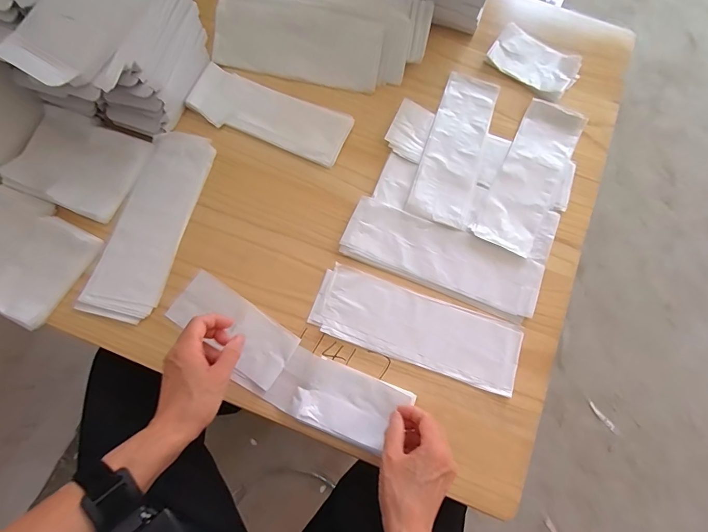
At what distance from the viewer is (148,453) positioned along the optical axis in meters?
0.330

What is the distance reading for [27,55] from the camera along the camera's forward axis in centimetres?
37.4

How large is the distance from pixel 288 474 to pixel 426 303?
23.70 inches

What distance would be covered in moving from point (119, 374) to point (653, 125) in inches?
56.40

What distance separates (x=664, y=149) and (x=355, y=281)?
3.515 ft

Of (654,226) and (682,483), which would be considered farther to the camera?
(654,226)

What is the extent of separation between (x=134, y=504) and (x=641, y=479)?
102.2 cm

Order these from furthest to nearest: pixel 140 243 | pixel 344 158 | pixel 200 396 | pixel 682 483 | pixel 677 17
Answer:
pixel 677 17, pixel 682 483, pixel 344 158, pixel 140 243, pixel 200 396

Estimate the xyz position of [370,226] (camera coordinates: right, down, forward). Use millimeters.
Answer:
(22, -53, 523)

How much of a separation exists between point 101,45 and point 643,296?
1155 mm

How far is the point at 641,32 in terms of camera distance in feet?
3.820

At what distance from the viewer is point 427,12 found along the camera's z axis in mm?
562

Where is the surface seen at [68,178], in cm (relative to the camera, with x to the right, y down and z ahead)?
(-37.3, -11.4, 51.0)

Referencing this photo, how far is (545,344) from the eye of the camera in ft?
1.604

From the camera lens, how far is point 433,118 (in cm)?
56.8

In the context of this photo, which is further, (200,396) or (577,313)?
(577,313)

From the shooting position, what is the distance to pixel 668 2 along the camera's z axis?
1.162m

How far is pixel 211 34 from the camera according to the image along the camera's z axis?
0.560 m

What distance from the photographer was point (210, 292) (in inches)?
19.62

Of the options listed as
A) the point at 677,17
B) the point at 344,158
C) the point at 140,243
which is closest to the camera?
the point at 140,243

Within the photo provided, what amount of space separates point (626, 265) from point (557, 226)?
0.606 meters

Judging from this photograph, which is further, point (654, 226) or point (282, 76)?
point (654, 226)

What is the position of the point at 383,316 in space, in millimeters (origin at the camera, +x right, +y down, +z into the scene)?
(37, 64, 495)
